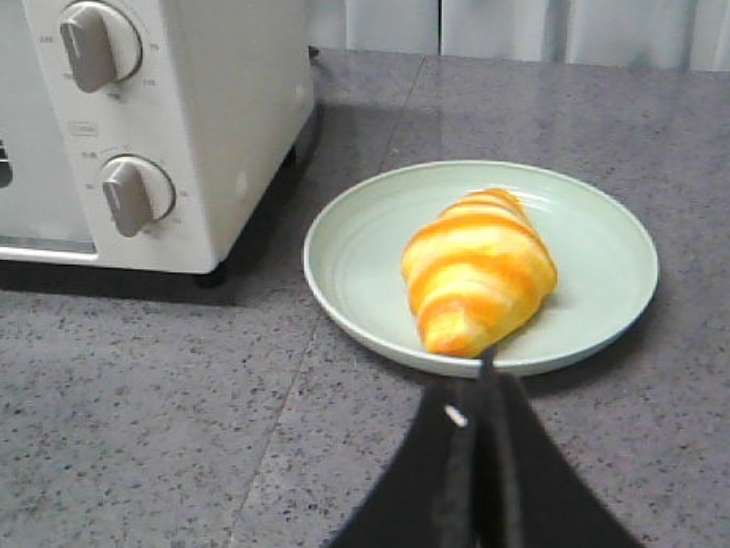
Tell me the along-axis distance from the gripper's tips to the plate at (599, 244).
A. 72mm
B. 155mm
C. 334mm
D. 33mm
C

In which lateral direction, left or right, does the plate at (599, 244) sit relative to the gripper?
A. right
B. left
A

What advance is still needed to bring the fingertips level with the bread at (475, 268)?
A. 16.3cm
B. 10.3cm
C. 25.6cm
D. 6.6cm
C

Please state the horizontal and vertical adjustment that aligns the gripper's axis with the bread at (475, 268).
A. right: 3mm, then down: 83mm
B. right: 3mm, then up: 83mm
A

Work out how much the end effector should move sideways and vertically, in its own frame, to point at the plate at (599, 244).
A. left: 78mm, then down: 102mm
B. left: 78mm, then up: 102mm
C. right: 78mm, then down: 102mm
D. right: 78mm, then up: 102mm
C

